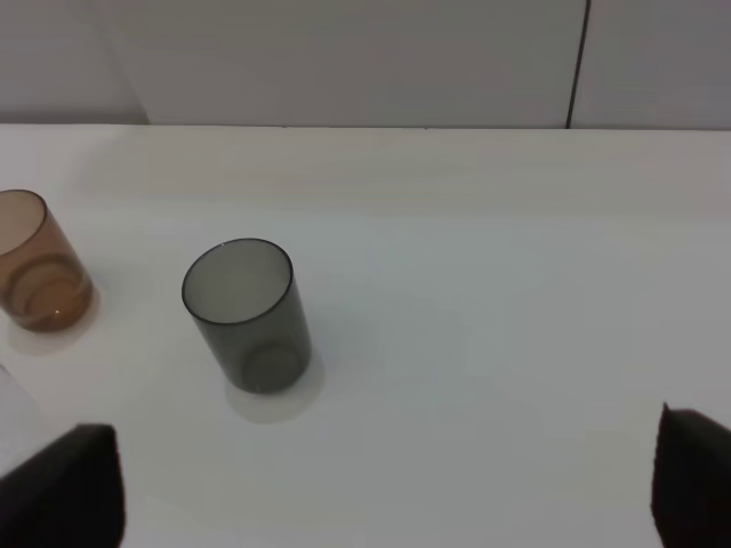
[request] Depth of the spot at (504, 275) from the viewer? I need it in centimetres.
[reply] Roughly 50.7 cm.
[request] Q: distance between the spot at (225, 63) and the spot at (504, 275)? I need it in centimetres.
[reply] Roughly 31.1 cm.
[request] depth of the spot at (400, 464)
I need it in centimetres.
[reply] Roughly 42.4 cm.
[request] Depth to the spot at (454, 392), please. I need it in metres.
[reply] Roughly 0.451 m.
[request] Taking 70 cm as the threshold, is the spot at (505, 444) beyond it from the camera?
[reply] No.
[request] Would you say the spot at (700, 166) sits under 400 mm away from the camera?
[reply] No.
